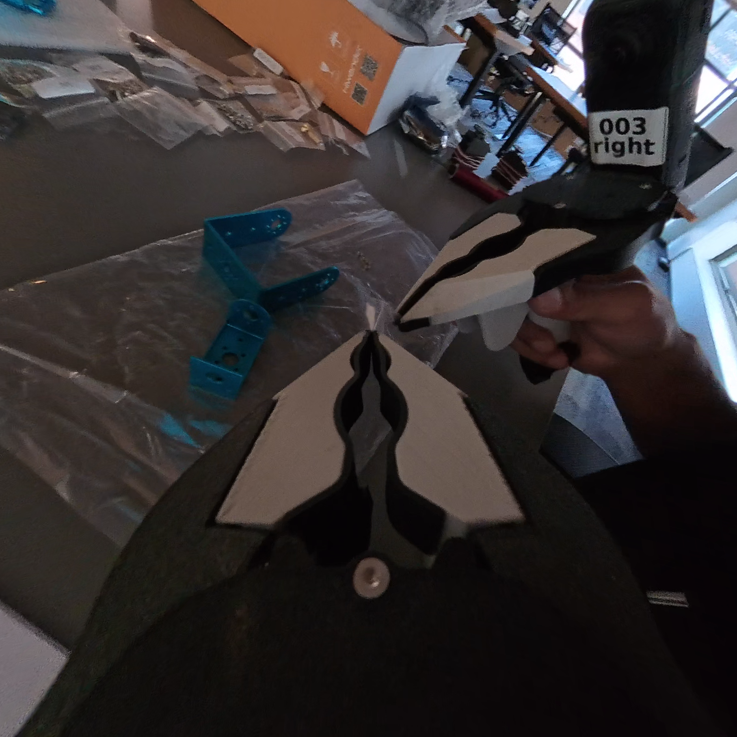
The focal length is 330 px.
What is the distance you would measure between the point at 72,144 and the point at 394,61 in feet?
0.962

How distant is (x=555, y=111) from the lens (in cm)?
213.6

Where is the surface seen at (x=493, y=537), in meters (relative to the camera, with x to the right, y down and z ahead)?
(0.023, 0.032, 0.061)

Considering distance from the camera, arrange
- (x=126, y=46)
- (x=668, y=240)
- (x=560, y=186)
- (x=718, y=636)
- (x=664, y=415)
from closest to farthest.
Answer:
(x=718, y=636)
(x=560, y=186)
(x=664, y=415)
(x=126, y=46)
(x=668, y=240)

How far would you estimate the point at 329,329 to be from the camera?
21.7 centimetres

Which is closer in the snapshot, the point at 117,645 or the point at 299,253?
the point at 117,645

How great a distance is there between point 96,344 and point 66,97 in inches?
7.21

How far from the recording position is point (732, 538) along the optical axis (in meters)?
0.166

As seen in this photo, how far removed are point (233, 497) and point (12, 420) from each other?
0.123 meters

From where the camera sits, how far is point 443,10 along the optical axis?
1.495ft

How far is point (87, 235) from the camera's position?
17.7 centimetres

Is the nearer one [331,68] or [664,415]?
[664,415]

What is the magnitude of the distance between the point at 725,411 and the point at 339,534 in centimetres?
28.4

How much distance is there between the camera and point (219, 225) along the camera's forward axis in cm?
19.4

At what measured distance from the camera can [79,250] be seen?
17.1 centimetres

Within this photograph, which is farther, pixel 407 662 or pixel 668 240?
pixel 668 240

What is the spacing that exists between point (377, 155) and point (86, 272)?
32.1 centimetres

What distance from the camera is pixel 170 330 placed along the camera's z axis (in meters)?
0.171

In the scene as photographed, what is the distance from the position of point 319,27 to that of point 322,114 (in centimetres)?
7.6

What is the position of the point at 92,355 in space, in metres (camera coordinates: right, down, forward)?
(-0.124, -0.006, 0.151)

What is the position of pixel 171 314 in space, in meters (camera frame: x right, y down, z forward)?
(-0.104, -0.028, 0.176)

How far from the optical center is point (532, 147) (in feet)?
13.308

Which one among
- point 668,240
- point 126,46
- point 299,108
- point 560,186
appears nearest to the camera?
point 560,186
